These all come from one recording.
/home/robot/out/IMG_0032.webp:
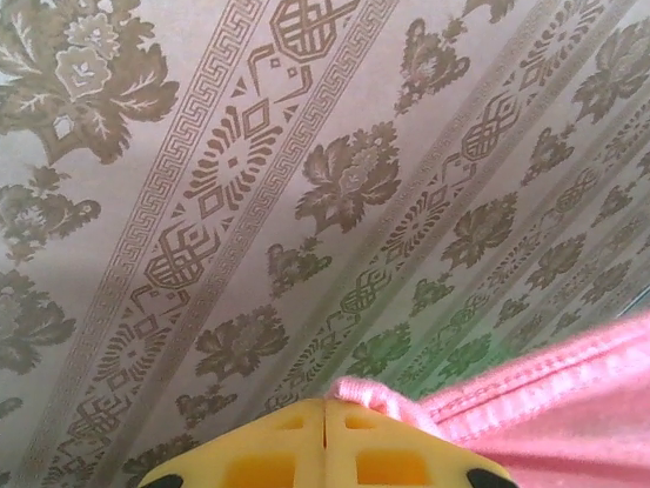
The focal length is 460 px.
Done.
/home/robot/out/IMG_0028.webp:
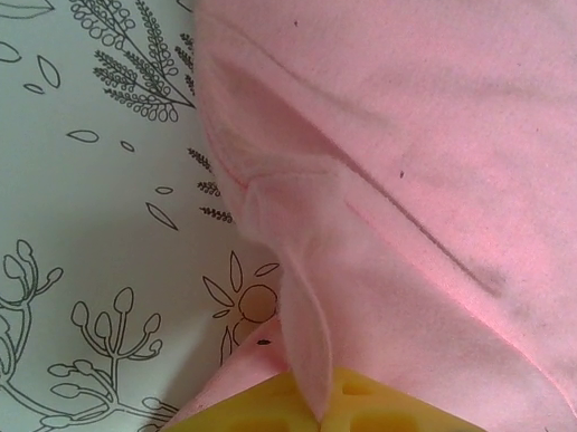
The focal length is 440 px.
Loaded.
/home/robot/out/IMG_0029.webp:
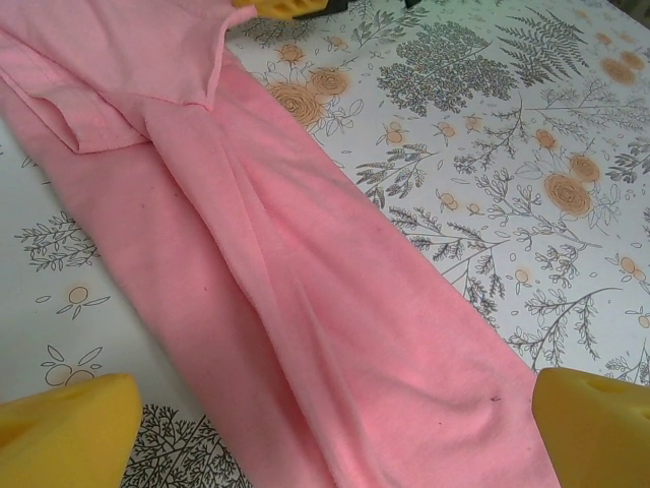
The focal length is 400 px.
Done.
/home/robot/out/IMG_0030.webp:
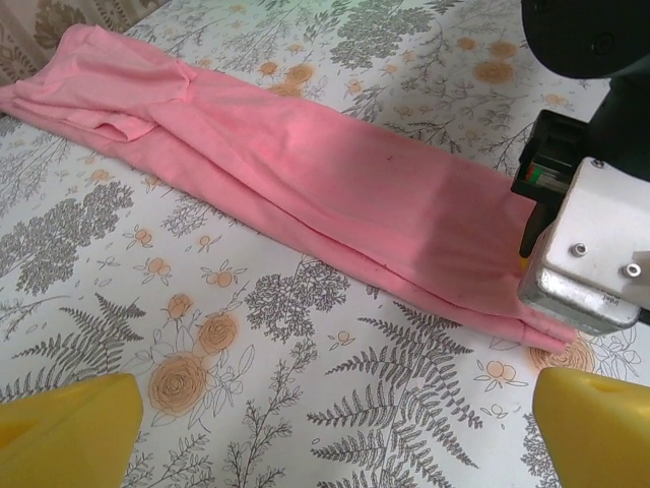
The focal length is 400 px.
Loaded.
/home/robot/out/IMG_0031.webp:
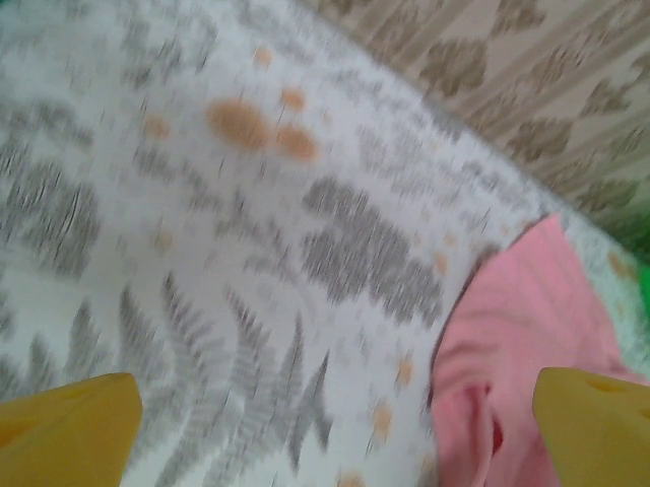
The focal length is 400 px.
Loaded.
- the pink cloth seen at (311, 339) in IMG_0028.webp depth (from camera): 96 millimeters
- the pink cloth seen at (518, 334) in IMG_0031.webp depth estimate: 330 millimeters
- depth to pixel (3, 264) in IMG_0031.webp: 158 millimeters
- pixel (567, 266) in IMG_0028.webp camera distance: 157 millimeters
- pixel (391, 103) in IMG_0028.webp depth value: 123 millimeters
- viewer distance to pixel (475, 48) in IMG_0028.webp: 134 millimeters
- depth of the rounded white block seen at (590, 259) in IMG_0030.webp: 159 millimeters
